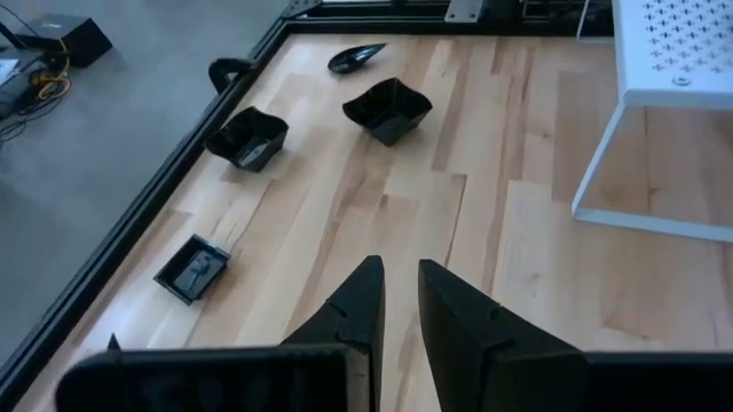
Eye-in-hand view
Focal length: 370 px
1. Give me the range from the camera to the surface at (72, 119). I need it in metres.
The depth of the surface at (72, 119) is 2.317m.
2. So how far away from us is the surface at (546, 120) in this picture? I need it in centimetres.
The surface at (546, 120) is at a depth of 44.2cm.
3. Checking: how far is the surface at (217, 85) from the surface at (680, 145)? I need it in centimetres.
The distance separating the surface at (217, 85) and the surface at (680, 145) is roughly 63.2cm.
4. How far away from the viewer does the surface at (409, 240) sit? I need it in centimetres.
The surface at (409, 240) lies at roughly 38.0cm from the camera.
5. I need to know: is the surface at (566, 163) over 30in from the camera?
No.
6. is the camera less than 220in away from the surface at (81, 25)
Yes.
